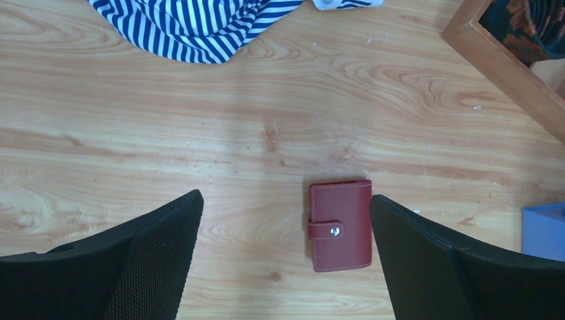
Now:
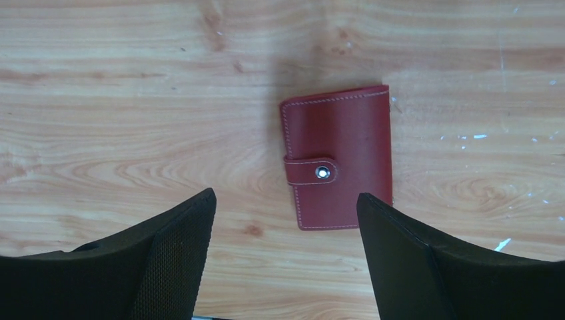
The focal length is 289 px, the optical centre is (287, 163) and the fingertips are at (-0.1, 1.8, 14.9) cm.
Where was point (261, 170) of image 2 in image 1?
[287, 230]
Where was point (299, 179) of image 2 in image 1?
[319, 235]
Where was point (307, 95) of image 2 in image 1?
[325, 183]
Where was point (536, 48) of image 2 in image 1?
[439, 166]
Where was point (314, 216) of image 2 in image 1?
[324, 261]
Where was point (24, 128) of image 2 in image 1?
[102, 192]
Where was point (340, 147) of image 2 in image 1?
[345, 215]
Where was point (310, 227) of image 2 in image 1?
[321, 269]
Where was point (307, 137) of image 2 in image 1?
[326, 208]
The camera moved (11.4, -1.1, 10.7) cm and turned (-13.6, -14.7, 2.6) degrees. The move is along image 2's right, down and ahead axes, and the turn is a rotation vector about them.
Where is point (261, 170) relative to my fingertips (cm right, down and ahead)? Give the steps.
Same point in image 1: (287, 230)
Lens distortion: small
With the camera's turn undone = (287, 230) rotated by (13.6, 14.7, -2.6) degrees = (364, 159)
Parallax in x = 364 − 261 = 103 px
Pixels from centre = 364 − 287 = 77 px
Depth = (focal length × move right − pixels from centre × move ahead) / parallax = (289 × 11.4 − 77 × 10.7) / 103 = (3294.6 − 823.9) / 103 = 2470.7 / 103 = 24.0 cm
Right of the camera = (x − centre x) × depth / focal length = (261 − 287) × 24.0 / 289 = -2.2 cm
Down from the camera = (y − centre y) × depth / focal length = (170 − 163) × 24.0 / 289 = 0.6 cm
From the fingertips = (right, down, depth) − fingertips = (-2.2, 0.6, 24.0) − (-0.1, 1.8, 14.9) = (-2.1, -1.2, 9.1) cm
Between the fingers? no
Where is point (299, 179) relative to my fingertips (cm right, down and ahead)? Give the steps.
Same point in image 1: (319, 235)
Lens distortion: small
With the camera's turn undone = (319, 235) rotated by (13.6, 14.7, -2.6) degrees = (398, 164)
Parallax in x = 398 − 299 = 99 px
Pixels from centre = 398 − 287 = 111 px
Depth = (focal length × move right − pixels from centre × move ahead) / parallax = (289 × 11.4 − 111 × 10.7) / 99 = (3294.6 − 1187.7) / 99 = 2106.9 / 99 = 21.3 cm
Right of the camera = (x − centre x) × depth / focal length = (299 − 287) × 21.3 / 289 = 0.9 cm
Down from the camera = (y − centre y) × depth / focal length = (179 − 163) × 21.3 / 289 = 1.2 cm
From the fingertips = (right, down, depth) − fingertips = (0.9, 1.2, 21.3) − (-0.1, 1.8, 14.9) = (1.0, -0.6, 6.4) cm
Between the fingers? no
